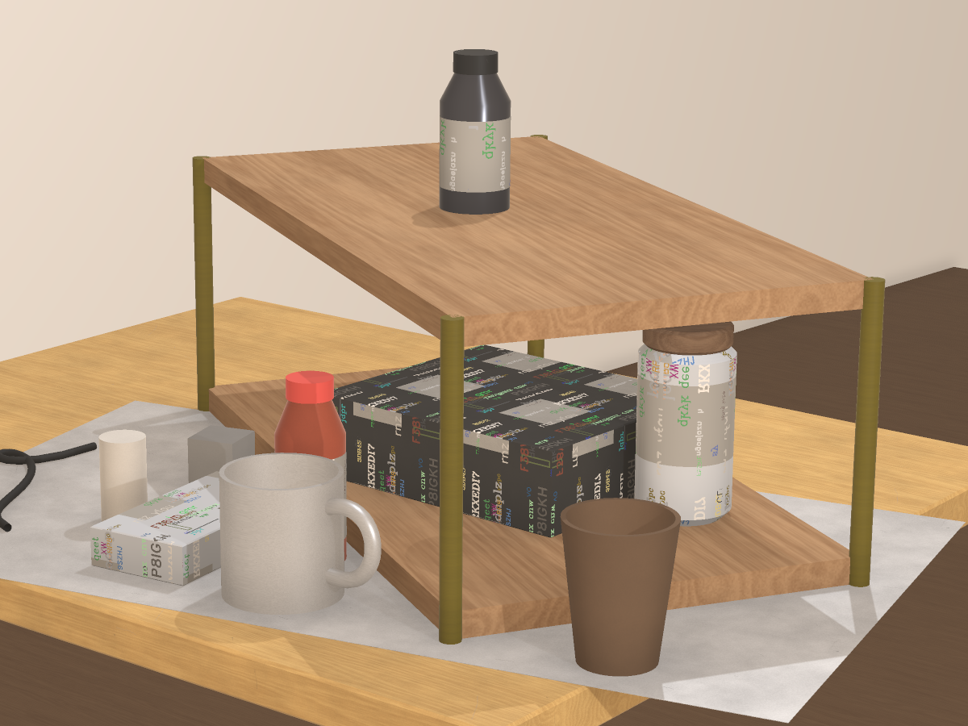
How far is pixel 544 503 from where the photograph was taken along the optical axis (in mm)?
1609

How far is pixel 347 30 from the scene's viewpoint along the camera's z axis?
15.349 ft

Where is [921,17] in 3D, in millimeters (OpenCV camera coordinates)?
(1043, -823, 6099)

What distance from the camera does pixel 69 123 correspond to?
13.905ft

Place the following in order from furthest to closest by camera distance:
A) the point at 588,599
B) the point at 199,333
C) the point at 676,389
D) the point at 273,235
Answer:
1. the point at 273,235
2. the point at 199,333
3. the point at 676,389
4. the point at 588,599

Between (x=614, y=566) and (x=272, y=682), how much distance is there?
209 millimetres

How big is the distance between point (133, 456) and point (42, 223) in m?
2.631

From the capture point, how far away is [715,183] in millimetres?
5606

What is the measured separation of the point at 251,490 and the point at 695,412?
29.2 cm

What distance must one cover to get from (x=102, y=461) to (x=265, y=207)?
214 mm

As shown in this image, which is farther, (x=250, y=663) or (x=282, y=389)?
(x=282, y=389)

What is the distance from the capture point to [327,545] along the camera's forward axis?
1.530 metres

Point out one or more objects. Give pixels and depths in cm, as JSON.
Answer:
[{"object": "block", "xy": [217, 449], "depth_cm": 174.9}]

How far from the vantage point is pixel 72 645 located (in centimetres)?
389.9

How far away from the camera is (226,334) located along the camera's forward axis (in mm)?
2164

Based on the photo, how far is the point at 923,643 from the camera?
394.0 centimetres

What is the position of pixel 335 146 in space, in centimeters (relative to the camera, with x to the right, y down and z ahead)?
(-27.2, -39.9, 471.2)

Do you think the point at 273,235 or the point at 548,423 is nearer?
the point at 548,423
